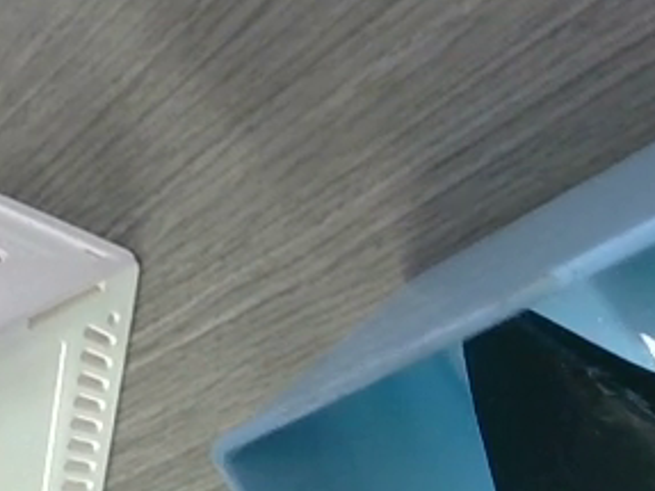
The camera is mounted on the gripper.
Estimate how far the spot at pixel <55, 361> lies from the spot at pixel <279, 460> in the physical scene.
81 mm.
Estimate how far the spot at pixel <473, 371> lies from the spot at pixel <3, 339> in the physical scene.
93 mm.
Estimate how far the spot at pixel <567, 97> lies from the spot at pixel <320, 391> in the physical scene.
81 mm.
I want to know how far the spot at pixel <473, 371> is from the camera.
152 mm.
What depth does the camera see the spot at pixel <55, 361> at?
199 mm.
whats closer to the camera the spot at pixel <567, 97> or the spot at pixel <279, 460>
The spot at pixel <279, 460>.
